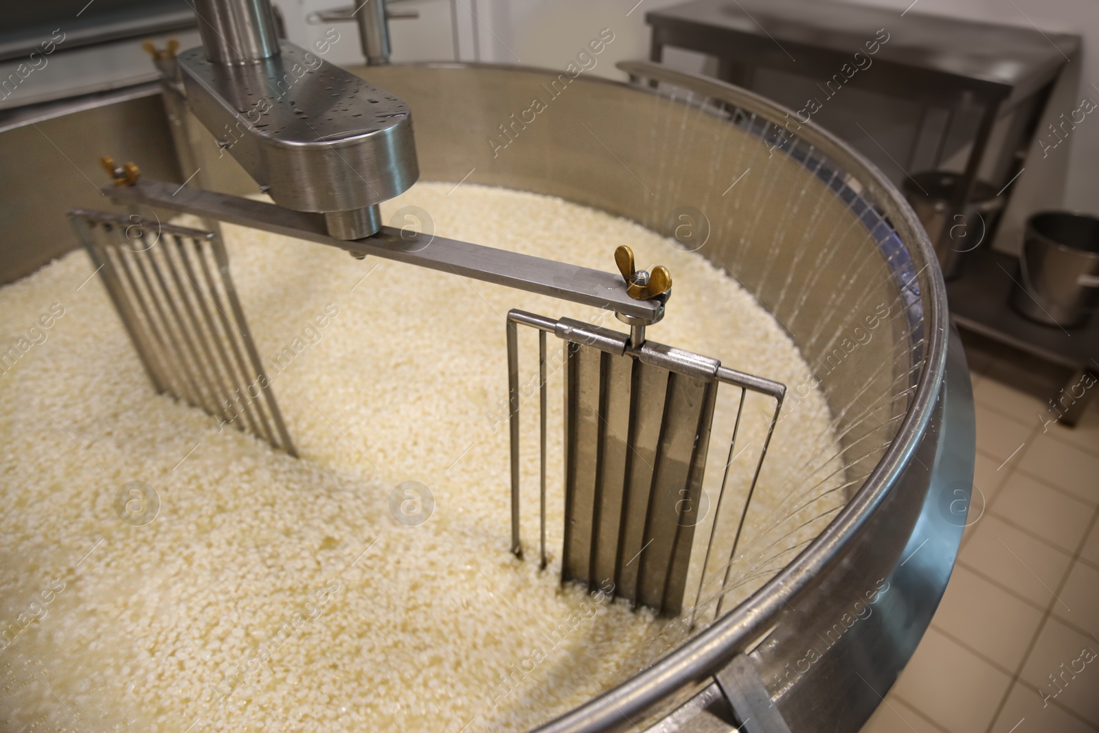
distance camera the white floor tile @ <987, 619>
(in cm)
about 174.6 cm
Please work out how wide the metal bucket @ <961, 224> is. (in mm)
about 272 mm
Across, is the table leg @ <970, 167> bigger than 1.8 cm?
yep
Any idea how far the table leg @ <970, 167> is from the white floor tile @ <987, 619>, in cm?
about 115.7 cm
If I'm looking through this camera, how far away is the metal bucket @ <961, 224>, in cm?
about 221.6 cm
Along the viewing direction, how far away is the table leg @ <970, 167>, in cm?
about 206.9 cm
